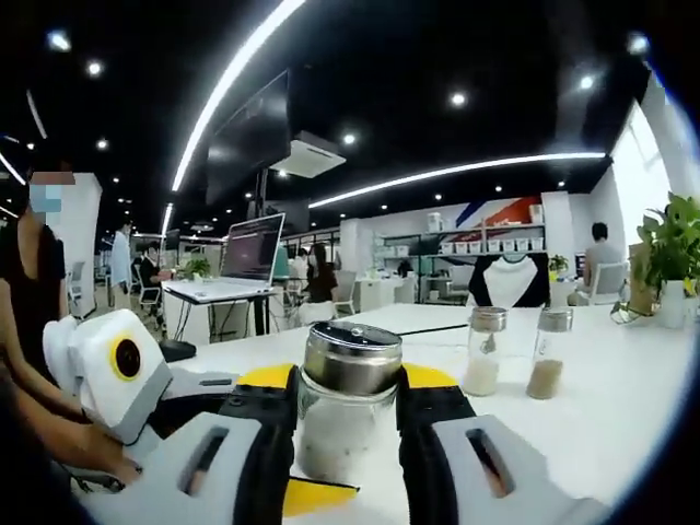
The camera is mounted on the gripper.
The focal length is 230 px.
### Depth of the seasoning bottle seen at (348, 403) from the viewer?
About 82 mm

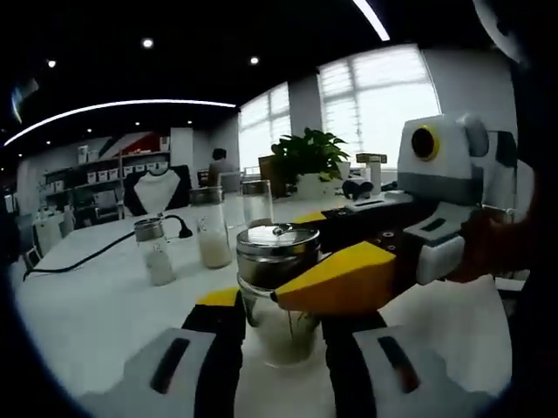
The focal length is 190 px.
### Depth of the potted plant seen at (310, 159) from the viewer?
About 869 mm

